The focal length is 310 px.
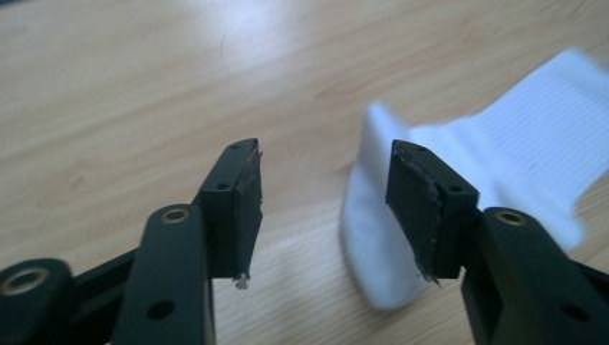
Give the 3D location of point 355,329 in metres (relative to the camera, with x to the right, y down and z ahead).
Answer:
(0.024, 0.074, 0.146)

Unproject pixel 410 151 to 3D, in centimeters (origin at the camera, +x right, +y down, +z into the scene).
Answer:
(3.4, -0.7, 10.1)

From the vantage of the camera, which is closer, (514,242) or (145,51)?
(514,242)

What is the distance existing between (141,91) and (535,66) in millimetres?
279

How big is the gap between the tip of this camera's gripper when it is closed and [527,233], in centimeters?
6.2

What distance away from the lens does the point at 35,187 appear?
0.183m

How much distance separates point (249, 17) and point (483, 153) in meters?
0.200

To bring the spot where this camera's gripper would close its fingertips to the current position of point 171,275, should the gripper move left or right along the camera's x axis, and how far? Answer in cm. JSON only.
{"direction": "left", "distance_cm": 2.9}

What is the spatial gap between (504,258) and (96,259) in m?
0.183

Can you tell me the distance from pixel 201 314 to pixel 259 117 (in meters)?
0.166

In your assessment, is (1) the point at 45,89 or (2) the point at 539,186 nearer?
(2) the point at 539,186

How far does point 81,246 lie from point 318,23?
0.220 metres

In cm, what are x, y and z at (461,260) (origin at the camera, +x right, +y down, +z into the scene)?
(4.2, 2.3, 8.2)

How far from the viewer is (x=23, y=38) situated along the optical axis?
24.2 cm

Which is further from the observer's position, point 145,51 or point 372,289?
point 145,51

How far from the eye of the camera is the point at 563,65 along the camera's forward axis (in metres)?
0.222

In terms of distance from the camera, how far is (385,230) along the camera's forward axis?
0.163 m

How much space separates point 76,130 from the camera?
202 millimetres

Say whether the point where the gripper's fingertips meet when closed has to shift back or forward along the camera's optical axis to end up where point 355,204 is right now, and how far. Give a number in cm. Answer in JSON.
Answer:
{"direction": "forward", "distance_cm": 6.4}

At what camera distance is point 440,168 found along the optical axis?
0.089 metres

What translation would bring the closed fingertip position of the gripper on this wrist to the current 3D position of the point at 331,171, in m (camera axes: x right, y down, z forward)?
(0.011, 0.004, 0.077)

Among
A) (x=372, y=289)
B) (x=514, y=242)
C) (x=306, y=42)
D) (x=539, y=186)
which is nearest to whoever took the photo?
(x=514, y=242)

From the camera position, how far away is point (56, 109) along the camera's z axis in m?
0.209

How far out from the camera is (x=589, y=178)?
0.590ft

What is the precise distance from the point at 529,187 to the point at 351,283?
0.111 m

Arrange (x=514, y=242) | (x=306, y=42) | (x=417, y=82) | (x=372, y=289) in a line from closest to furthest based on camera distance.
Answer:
(x=514, y=242) → (x=372, y=289) → (x=417, y=82) → (x=306, y=42)

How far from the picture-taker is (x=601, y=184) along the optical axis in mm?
178
